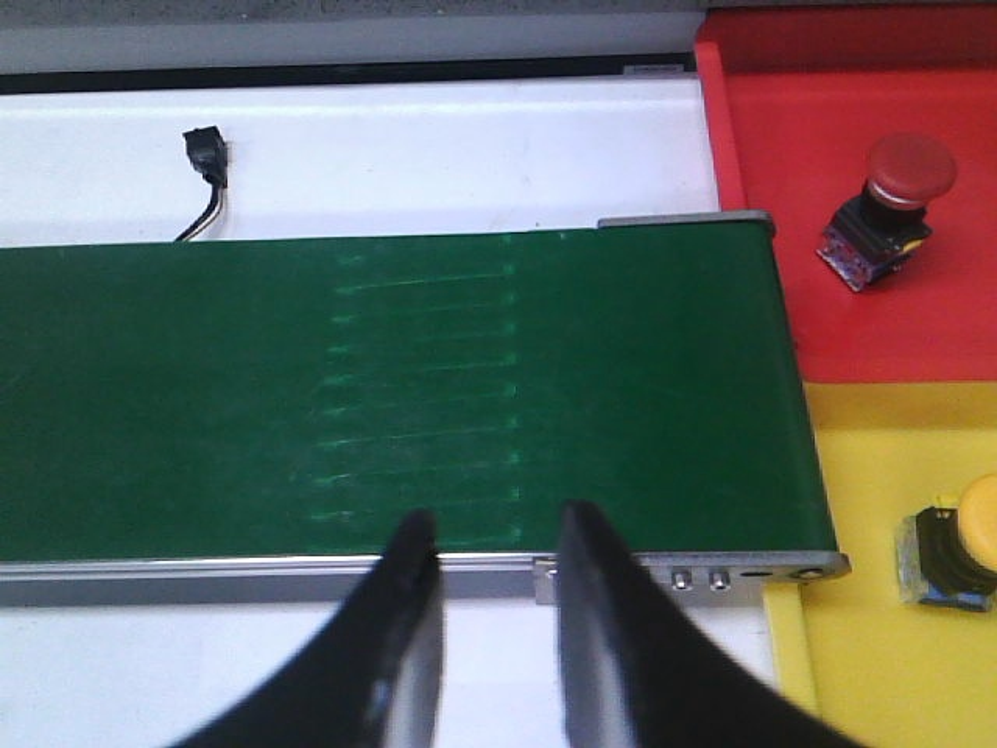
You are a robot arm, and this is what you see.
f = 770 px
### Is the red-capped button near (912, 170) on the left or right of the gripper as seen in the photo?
It's right for the red-capped button near (912, 170).

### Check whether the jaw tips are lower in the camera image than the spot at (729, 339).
Yes.

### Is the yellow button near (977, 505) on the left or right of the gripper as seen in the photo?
It's right for the yellow button near (977, 505).

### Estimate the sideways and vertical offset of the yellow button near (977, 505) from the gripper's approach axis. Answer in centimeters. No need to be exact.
The sideways and vertical offset from the gripper's axis to the yellow button near (977, 505) is 17 cm to the right and 8 cm down.

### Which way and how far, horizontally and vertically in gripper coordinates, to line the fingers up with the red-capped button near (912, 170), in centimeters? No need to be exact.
It's 18 cm to the right and 3 cm up.

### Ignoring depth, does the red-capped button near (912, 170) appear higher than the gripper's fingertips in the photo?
Yes.

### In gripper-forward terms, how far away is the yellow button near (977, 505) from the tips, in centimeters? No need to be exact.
Still 14 cm.

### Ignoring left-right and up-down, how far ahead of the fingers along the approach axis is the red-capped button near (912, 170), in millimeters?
About 257 mm, forward only.

